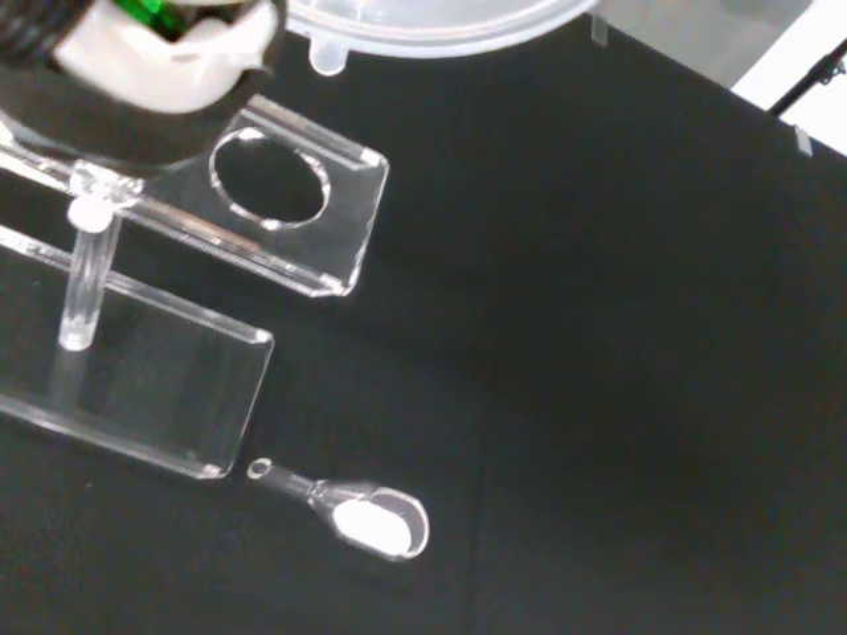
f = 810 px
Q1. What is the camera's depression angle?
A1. 49 deg

